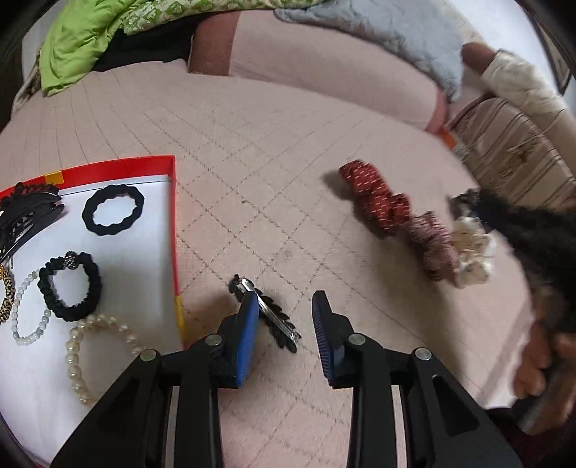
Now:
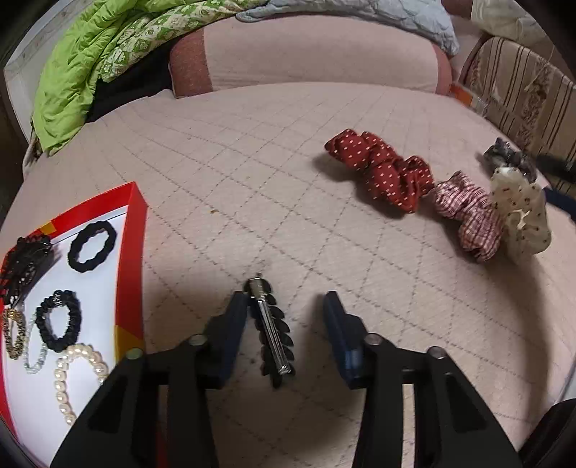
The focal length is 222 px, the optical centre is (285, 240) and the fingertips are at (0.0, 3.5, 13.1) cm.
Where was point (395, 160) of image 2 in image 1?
[388, 193]
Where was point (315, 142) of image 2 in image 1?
[325, 159]
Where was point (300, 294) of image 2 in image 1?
[314, 281]
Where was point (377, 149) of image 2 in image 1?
[379, 183]
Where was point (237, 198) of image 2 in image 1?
[264, 195]
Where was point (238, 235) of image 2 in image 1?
[267, 227]
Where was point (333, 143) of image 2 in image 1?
[348, 170]
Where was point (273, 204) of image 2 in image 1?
[293, 207]
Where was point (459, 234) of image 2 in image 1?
[423, 258]
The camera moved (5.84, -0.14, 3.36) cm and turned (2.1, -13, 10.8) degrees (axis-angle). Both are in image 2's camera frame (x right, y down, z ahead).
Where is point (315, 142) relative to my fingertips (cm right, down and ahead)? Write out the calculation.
Match in image 1: (325, 159)
Lens distortion: small
With the camera's turn undone = (325, 159) rotated by (-2.1, 13, -10.8) degrees = (362, 152)
Parallax in x = 362 - 315 = 47 px
Pixels from centre = 362 - 285 = 77 px
Depth = (focal length · move right - pixels from centre · move ahead) / parallax = (222 · 5.84 - 77 · 3.36) / 47 = (1296.48 - 258.72) / 47 = 1037.76 / 47 = 22.1 cm
Right of the camera ≈ 3.2 cm
Down from the camera ≈ -10.6 cm
Offset = (right, down, depth) - fingertips = (3.2, -10.6, 22.1) - (0.0, 3.5, 13.1) = (3.2, -14.1, 9.0) cm
Between the fingers? no
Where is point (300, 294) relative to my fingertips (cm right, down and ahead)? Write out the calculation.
Match in image 1: (314, 281)
Lens distortion: small
With the camera's turn undone = (314, 281) rotated by (-2.1, 13, -10.8) degrees = (377, 281)
Parallax in x = 377 - 300 = 77 px
Pixels from centre = 377 - 285 = 92 px
Depth = (focal length · move right - pixels from centre · move ahead) / parallax = (222 · 5.84 - 92 · 3.36) / 77 = (1296.48 - 309.12) / 77 = 987.36 / 77 = 12.8 cm
Right of the camera = (x - centre x) · depth / focal length = (300 - 285) · 12.8 / 222 = 0.9 cm
Down from the camera = (y - centre y) · depth / focal length = (294 - 240) · 12.8 / 222 = 3.1 cm
Offset = (right, down, depth) - fingertips = (0.9, 3.1, 12.8) - (0.0, 3.5, 13.1) = (0.9, -0.4, -0.3) cm
Between the fingers? yes
